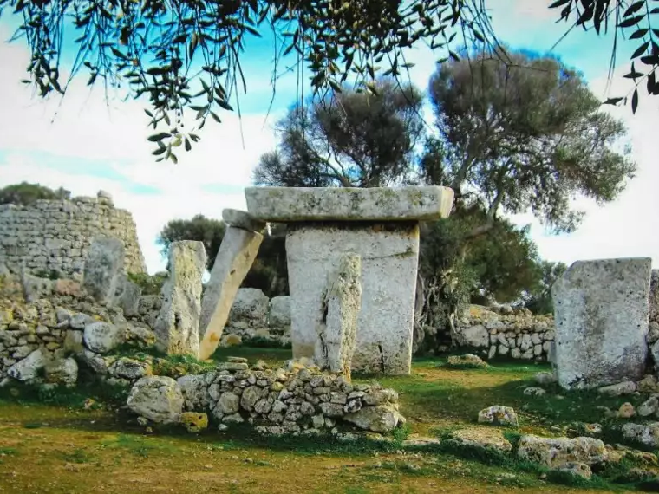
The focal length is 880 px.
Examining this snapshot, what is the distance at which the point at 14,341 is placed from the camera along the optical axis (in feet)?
36.1

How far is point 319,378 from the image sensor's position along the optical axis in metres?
9.35

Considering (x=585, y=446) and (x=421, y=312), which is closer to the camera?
(x=585, y=446)

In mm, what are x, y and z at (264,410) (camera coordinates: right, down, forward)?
(-681, 1723, 9266)

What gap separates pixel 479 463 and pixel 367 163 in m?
20.2

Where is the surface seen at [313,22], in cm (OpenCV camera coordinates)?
(-13, -182, 711)

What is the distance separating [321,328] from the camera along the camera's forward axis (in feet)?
37.6

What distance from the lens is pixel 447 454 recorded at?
8.64 m

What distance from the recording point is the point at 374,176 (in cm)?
2784

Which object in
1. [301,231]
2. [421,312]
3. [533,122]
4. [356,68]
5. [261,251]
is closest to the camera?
[356,68]

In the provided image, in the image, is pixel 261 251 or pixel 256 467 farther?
pixel 261 251

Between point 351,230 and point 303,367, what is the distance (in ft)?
15.4

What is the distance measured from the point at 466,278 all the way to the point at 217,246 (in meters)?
15.9

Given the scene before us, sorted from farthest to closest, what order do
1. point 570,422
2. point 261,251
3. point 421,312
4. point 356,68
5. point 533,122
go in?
point 261,251, point 533,122, point 421,312, point 570,422, point 356,68

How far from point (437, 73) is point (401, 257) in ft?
48.2

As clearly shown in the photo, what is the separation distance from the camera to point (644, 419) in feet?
34.0

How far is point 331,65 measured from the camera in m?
7.27

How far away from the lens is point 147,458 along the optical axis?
8.20 metres

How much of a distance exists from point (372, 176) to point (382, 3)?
20890mm

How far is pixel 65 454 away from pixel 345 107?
20.7 metres

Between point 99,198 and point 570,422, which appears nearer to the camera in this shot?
point 570,422

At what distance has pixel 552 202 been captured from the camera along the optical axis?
84.7ft

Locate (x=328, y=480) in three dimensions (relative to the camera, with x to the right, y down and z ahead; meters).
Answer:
(-0.01, 2.03, 7.63)
